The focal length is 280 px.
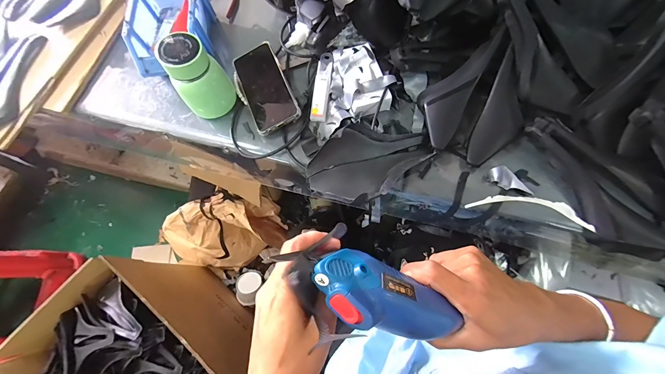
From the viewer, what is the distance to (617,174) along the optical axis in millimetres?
408

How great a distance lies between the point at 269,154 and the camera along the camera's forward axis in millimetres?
456

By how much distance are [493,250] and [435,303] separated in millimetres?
967

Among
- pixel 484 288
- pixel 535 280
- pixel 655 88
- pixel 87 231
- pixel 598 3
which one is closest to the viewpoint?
pixel 484 288

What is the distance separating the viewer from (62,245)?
1302mm

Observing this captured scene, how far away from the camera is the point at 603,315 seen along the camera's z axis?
10.62 inches

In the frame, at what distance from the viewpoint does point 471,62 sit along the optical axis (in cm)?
43.0

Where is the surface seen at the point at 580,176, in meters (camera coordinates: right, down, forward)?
(0.368, -0.015, 0.414)

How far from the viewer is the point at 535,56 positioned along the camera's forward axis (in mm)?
409

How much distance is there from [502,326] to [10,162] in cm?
197.4

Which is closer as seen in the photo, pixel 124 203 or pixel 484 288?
pixel 484 288

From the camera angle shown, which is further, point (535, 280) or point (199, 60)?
point (535, 280)

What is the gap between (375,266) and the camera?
8.03 inches

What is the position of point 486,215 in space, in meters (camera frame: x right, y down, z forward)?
(0.237, 0.045, 0.432)

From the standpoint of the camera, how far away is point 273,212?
1.038 meters

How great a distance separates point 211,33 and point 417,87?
42.4 cm

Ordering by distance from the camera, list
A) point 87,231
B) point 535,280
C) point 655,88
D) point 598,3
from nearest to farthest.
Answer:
point 655,88
point 598,3
point 535,280
point 87,231

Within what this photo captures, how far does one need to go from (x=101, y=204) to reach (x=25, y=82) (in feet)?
3.555

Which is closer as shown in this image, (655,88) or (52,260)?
(655,88)

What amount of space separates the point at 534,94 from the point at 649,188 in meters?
0.206

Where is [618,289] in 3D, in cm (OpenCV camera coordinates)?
(102.4, 36.8, 100.2)

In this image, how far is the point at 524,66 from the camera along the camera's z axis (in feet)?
1.369

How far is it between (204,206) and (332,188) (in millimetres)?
689
